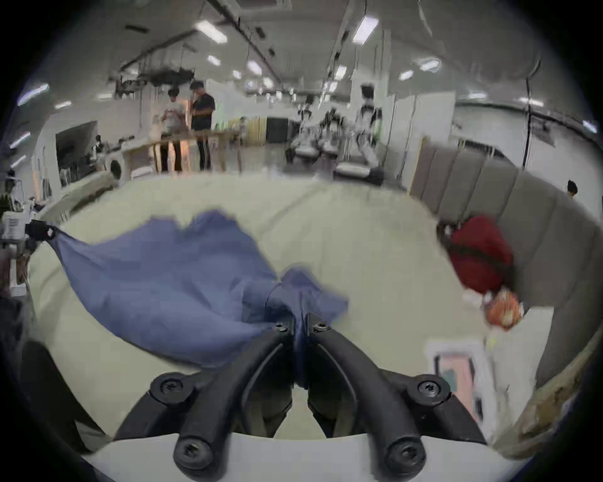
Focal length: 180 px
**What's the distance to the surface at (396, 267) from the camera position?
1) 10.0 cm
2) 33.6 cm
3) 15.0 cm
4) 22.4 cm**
2

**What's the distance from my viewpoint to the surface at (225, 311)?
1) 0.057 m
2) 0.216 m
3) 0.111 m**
2

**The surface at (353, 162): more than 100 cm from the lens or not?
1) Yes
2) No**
1

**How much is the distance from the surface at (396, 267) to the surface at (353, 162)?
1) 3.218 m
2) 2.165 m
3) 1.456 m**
2

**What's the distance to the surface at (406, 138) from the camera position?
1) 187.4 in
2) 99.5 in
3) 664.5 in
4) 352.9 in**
2

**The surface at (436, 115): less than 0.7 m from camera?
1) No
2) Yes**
1

